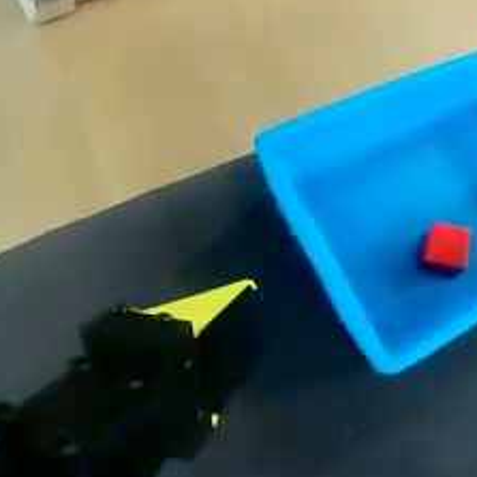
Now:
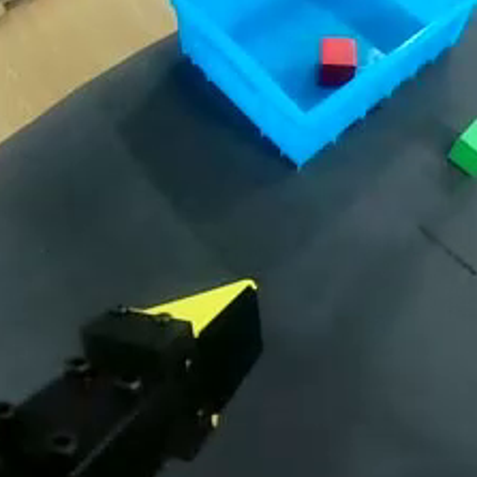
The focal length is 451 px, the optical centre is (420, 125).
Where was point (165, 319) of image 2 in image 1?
on the gripper
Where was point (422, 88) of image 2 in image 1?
out of view
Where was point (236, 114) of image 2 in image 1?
[318, 284]
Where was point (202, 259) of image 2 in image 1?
[250, 438]
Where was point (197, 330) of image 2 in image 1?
on the gripper
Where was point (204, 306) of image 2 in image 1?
on the gripper
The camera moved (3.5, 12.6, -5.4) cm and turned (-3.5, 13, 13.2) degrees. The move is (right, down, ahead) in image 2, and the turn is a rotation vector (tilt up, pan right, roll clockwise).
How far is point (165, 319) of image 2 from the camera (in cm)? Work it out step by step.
In image 1: it moves with the camera, so can't triangulate
Depth by eye ≈ 7.2 cm
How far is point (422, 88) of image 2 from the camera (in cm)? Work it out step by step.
In image 1: out of view, so can't triangulate
Depth by eye ≈ 41.1 cm
